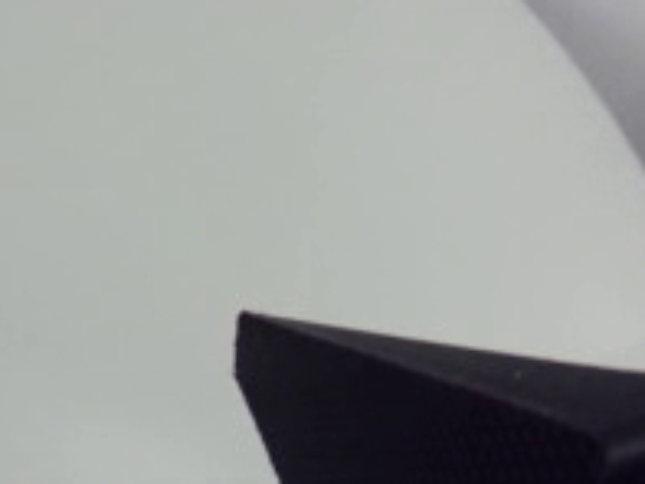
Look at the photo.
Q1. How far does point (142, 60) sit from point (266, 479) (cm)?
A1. It's about 15 cm.

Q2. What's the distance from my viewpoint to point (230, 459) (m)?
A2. The camera is 0.22 m from point (230, 459).

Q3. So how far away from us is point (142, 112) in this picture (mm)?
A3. Roughly 248 mm from the viewpoint.

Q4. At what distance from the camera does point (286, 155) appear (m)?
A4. That's 0.29 m.

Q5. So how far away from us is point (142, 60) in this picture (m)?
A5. Roughly 0.26 m from the viewpoint.

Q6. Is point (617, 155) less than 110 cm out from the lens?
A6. yes

